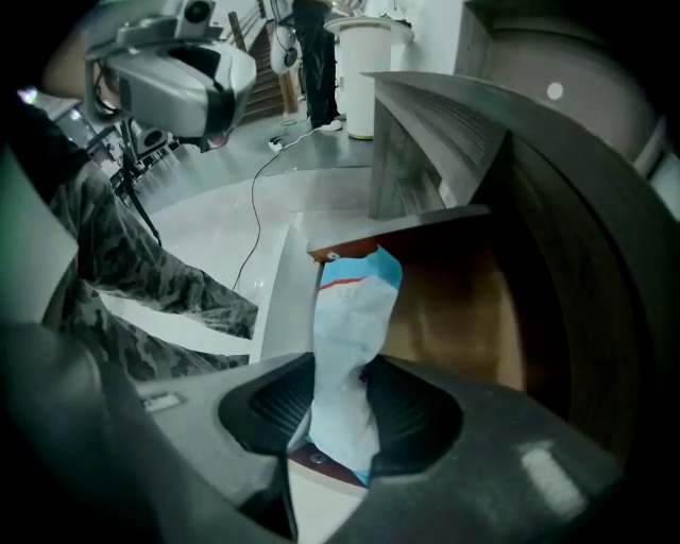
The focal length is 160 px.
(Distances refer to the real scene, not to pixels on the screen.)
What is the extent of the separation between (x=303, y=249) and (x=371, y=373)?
0.12 metres

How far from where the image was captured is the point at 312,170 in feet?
2.41

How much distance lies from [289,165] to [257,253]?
0.56 metres

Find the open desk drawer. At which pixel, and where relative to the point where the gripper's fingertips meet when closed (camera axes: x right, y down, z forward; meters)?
(457,309), offset (0.106, -0.022, 0.012)

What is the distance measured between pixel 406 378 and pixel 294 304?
9.9 centimetres

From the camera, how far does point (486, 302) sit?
0.354ft

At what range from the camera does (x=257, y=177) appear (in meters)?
0.76

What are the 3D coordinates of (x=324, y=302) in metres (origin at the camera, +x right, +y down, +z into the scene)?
(-0.011, 0.018, 0.099)

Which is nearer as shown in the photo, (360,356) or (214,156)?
(360,356)

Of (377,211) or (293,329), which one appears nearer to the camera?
(293,329)

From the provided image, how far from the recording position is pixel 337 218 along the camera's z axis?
0.95 meters

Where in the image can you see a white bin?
(356, 64)

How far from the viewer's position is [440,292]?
0.13 m

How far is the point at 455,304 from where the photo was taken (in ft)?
0.40

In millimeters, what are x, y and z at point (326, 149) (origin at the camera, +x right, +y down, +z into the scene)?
(-89, -737, 809)

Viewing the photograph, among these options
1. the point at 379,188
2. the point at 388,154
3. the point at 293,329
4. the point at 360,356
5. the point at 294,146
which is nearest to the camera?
the point at 360,356

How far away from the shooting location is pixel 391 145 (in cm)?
52.7

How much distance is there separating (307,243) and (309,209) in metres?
0.91

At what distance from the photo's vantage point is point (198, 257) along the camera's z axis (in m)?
1.02
